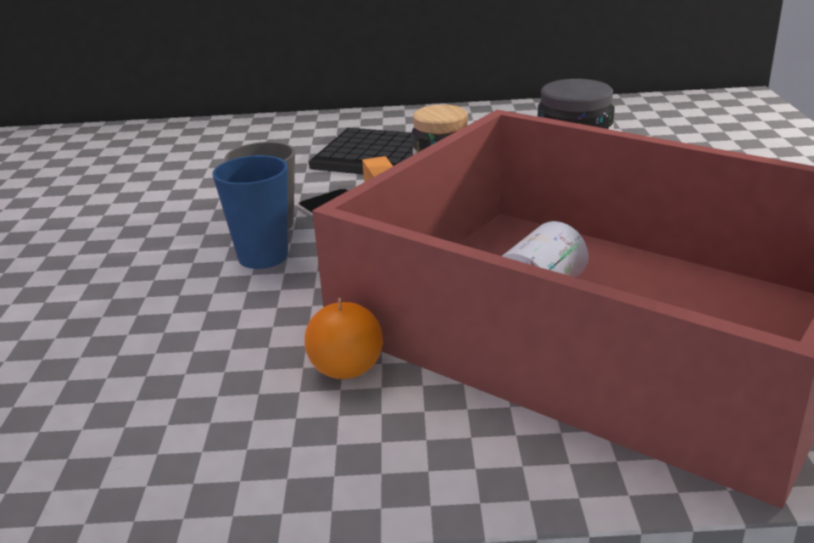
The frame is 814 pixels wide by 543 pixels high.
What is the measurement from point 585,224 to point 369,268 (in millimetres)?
300

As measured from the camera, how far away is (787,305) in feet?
2.493

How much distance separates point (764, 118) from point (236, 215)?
78.3 centimetres

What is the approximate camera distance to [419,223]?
2.699ft

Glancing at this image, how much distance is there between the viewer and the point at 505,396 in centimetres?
66.2

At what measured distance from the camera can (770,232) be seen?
775mm

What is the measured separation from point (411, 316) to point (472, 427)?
4.21 inches

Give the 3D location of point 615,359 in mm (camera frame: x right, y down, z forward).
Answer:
(145, 61, 582)

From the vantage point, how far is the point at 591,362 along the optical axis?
1.955ft

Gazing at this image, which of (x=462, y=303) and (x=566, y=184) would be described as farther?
(x=566, y=184)

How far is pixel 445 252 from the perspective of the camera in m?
0.636

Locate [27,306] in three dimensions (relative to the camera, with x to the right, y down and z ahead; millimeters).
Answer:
(-375, 35, 828)

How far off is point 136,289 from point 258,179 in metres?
0.169

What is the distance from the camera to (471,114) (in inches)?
49.97

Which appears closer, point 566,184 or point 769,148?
point 566,184

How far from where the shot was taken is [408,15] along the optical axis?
1.268 m

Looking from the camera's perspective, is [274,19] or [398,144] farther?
[274,19]

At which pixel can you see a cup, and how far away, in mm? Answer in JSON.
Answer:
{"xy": [255, 208], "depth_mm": 831}
